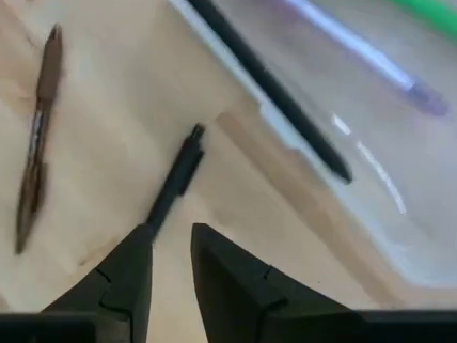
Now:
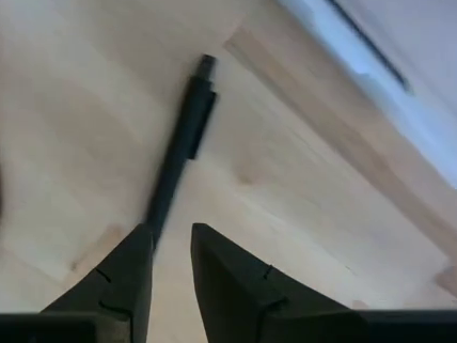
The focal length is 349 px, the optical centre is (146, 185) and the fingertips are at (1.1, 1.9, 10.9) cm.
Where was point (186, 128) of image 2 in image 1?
[178, 172]
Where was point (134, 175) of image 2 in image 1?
[136, 201]
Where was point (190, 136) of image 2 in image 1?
[180, 178]
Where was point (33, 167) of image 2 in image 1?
[68, 183]
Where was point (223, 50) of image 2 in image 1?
[214, 123]
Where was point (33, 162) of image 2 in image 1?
[69, 179]
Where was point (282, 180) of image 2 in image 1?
[251, 224]
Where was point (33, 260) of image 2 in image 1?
[53, 251]
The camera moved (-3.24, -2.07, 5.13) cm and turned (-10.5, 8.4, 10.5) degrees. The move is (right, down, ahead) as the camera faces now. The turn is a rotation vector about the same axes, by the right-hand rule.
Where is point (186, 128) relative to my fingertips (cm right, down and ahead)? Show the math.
Same point in image 1: (178, 172)
Lens distortion: small
With the camera's turn undone = (178, 172) rotated by (10.5, -8.4, -10.5) degrees = (118, 106)
Shift in x = 118 - 186 = -68 px
Pixels from centre = 118 - 146 = -28 px
Depth = (focal length * move right - pixels from centre * move ahead) / shift = (349 * (-3.24) - (-28) * 5.13) / (-68) = (-1130.76 - (-143.64)) / (-68) = -987.12 / (-68) = 14.5 cm
Right of the camera = (x - centre x) * depth / focal length = (186 - 146) * 14.5 / 349 = 1.7 cm
Down from the camera = (y - centre y) * depth / focal length = (128 - 185) * 14.5 / 349 = -2.4 cm
Offset = (right, down, depth) - fingertips = (1.7, -2.4, 14.5) - (1.1, 1.9, 10.9) = (0.6, -4.3, 3.6) cm
Is that point where the fingertips would close? no
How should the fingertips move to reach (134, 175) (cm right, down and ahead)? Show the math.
Same point in image 1: (136, 201)
Lens distortion: small
With the camera's turn undone = (136, 201) rotated by (10.5, -8.4, -10.5) degrees = (81, 143)
Shift in x = 81 - 134 = -53 px
Pixels from centre = 81 - 146 = -65 px
Depth = (focal length * move right - pixels from centre * move ahead) / shift = (349 * (-3.24) - (-65) * 5.13) / (-53) = (-1130.76 - (-333.45)) / (-53) = -797.31 / (-53) = 15.0 cm
Right of the camera = (x - centre x) * depth / focal length = (134 - 146) * 15.0 / 349 = -0.5 cm
Down from the camera = (y - centre y) * depth / focal length = (175 - 185) * 15.0 / 349 = -0.4 cm
Offset = (right, down, depth) - fingertips = (-0.5, -0.4, 15.0) - (1.1, 1.9, 10.9) = (-1.6, -2.3, 4.1) cm
Is that point where the fingertips would close? no
